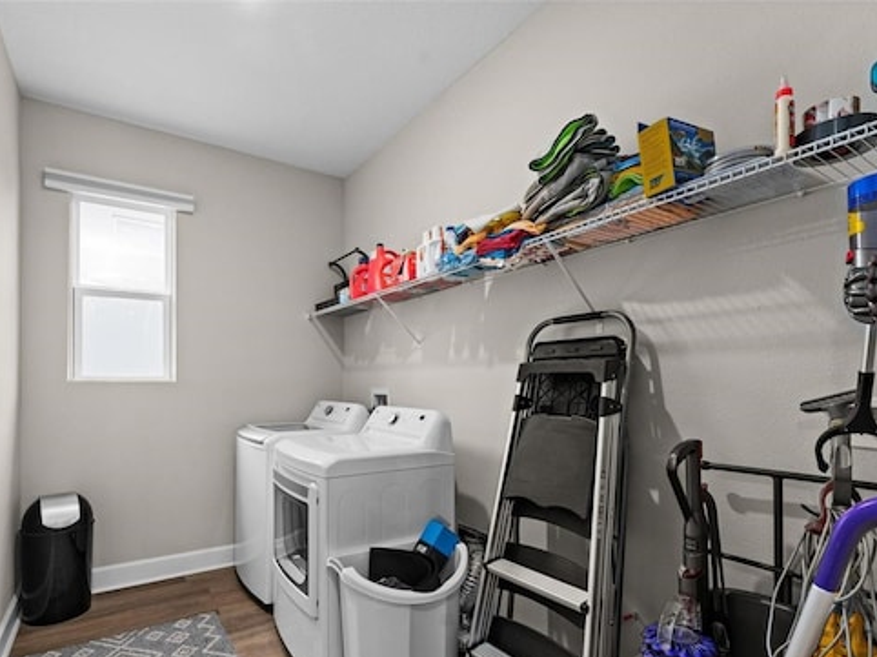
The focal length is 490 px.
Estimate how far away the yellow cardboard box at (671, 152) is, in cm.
129.2
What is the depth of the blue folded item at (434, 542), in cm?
193.0
